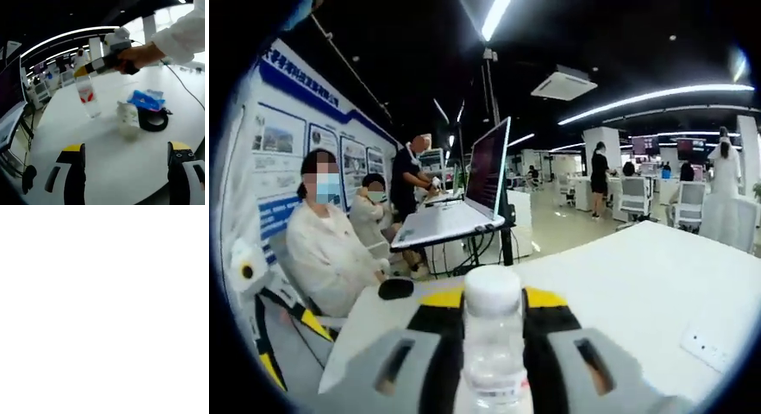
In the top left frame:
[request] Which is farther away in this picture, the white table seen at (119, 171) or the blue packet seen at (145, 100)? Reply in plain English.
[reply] Depth comparison of the white table seen at (119, 171) and the blue packet seen at (145, 100): the farther is the blue packet.
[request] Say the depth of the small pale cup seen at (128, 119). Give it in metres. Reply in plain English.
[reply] Looking through the camera, the small pale cup seen at (128, 119) is about 0.223m away.
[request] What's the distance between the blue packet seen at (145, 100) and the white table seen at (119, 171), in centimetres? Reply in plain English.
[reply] From the blue packet seen at (145, 100) to the white table seen at (119, 171) it is 26.4cm.
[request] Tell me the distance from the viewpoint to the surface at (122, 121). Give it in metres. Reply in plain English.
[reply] From the lens, the surface at (122, 121) is about 0.232m away.
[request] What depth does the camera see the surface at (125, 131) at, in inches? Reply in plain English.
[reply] Seen from the camera, the surface at (125, 131) lies at a depth of 8.7in.
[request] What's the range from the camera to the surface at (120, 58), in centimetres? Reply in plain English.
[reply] The surface at (120, 58) sits 22.2cm from the camera.
